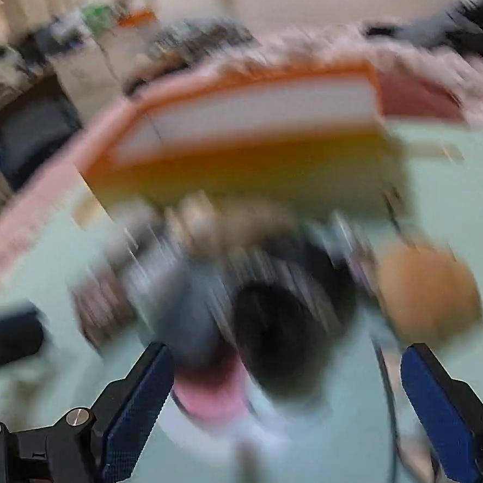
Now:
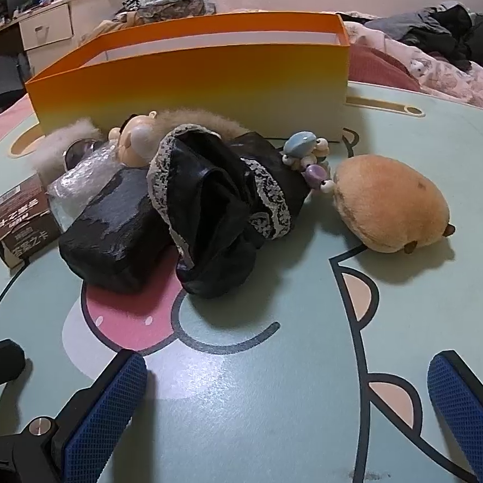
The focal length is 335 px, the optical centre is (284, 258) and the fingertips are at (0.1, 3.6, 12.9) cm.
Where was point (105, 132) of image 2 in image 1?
[160, 209]
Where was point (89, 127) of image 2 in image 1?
[146, 210]
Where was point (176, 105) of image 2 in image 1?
[225, 186]
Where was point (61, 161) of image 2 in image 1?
[128, 250]
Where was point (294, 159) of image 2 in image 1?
[340, 262]
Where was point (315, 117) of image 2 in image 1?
[357, 188]
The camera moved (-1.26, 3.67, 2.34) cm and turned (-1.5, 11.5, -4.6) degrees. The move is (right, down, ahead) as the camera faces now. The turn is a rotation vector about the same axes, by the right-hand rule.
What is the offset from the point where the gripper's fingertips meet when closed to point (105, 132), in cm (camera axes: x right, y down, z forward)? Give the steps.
Same point in image 1: (160, 209)
Lens distortion: too large to triangulate
Depth by eye ≈ 21.0 cm
Right of the camera ≈ -13.3 cm
Down from the camera ≈ -9.4 cm
Offset = (right, down, depth) − fingertips = (-13.3, -9.4, 21.0) − (0.1, 3.6, 12.9) = (-13.4, -13.0, 8.1) cm
Between the fingers? no
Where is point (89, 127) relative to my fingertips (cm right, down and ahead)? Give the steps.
Same point in image 1: (146, 210)
Lens distortion: too large to triangulate
Depth by eye ≈ 18.1 cm
Right of the camera ≈ -12.9 cm
Down from the camera ≈ -8.7 cm
Offset = (right, down, depth) − fingertips = (-12.9, -8.7, 18.1) − (0.1, 3.6, 12.9) = (-13.0, -12.3, 5.2) cm
Between the fingers? no
